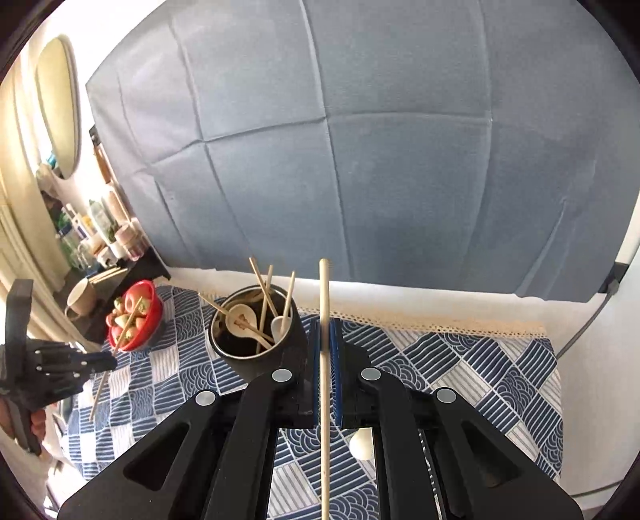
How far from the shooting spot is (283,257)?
482 mm

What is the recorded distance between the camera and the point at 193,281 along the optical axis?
586 mm

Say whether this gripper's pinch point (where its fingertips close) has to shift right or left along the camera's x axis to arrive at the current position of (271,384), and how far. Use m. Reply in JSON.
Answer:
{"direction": "left", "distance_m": 0.017}

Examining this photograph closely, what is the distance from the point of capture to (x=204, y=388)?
1.187 ft

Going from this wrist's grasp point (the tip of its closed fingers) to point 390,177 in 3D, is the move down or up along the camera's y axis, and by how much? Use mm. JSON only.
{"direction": "up", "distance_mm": 156}

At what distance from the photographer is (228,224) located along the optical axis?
0.457m

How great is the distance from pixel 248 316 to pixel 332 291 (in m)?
0.207

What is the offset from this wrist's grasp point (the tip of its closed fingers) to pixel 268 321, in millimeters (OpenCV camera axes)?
(-67, 35, 180)

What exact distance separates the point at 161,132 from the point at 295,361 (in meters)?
0.477

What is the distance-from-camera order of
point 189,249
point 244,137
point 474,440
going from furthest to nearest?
1. point 189,249
2. point 244,137
3. point 474,440

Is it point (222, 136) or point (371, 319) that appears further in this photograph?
point (371, 319)

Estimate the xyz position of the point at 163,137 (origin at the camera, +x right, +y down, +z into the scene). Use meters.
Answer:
(-0.291, -0.241, 0.348)

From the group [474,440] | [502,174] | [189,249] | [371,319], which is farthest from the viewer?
[189,249]

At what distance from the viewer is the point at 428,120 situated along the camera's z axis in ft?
0.779

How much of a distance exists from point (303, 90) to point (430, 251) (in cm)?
30.5

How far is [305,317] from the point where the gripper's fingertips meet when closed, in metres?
0.320

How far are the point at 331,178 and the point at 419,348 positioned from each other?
29.6 cm

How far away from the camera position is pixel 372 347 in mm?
381

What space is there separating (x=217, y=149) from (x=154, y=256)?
48.1cm

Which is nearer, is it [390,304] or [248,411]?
[248,411]

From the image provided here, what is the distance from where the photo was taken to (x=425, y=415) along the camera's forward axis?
0.061 meters

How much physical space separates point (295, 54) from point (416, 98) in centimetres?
15.9

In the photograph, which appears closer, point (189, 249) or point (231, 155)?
point (231, 155)

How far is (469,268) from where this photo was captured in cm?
36.7

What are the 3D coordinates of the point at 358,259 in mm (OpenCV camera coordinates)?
(68, -12, 428)

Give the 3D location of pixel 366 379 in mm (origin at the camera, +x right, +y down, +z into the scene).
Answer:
(15, 37, 73)

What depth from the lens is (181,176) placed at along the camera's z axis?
0.402m
